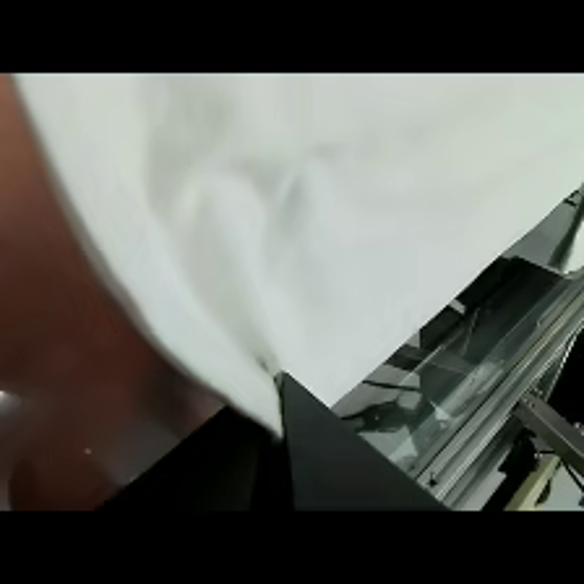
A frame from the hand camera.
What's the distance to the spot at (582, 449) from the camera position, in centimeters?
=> 51.7 centimeters.
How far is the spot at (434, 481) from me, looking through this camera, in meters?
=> 0.482 meters.
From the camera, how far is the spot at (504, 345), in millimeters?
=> 490 millimeters.
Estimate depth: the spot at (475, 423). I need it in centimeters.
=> 51.7 centimeters.
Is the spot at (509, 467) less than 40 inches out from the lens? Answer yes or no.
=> Yes.
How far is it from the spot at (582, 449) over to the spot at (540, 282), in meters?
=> 0.142 meters.
